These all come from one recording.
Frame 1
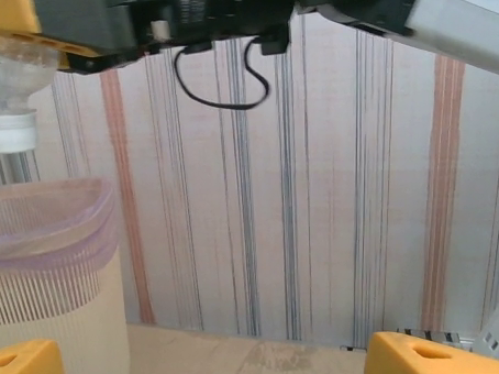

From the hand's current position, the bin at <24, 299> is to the left.
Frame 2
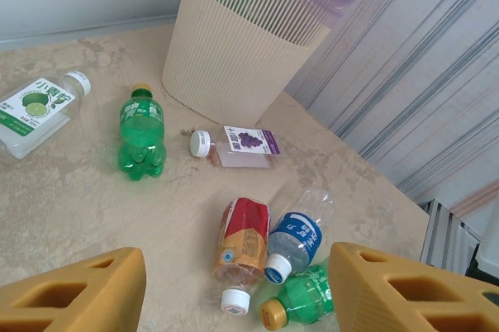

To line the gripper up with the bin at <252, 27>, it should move 0.025 metres to the right and 0.018 metres up.
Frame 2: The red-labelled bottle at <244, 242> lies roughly 0.292 metres from the fingertips.
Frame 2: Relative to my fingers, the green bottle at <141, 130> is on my left.
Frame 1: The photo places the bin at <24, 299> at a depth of 0.478 metres.
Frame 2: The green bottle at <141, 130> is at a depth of 0.422 metres.
